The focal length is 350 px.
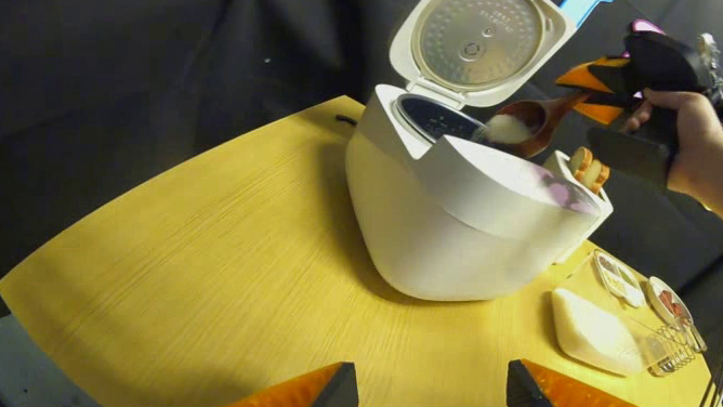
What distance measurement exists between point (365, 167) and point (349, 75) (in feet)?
1.54

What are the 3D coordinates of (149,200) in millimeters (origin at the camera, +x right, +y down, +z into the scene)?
(-219, -4, 306)

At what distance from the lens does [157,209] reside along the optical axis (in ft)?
0.99

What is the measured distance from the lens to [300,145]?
521mm

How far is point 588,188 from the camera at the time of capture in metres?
0.49

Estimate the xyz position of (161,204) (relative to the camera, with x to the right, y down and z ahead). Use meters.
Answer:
(-0.206, -0.001, 0.311)

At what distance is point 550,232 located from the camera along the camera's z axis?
275 mm

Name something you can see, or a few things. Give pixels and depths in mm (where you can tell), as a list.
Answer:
- open rice cooker (461, 215): 251 mm
- wooden spoon (533, 123)

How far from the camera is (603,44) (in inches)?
22.27

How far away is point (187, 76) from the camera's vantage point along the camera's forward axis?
699 mm

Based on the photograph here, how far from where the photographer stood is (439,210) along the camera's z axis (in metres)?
0.26

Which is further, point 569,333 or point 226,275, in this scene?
point 569,333

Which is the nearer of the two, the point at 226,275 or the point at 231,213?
the point at 226,275

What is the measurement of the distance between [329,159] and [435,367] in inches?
14.34

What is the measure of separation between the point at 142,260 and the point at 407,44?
0.40 m

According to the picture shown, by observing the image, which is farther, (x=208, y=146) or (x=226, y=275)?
(x=208, y=146)

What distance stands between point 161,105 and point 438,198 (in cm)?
73.9

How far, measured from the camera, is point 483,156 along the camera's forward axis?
25.1cm
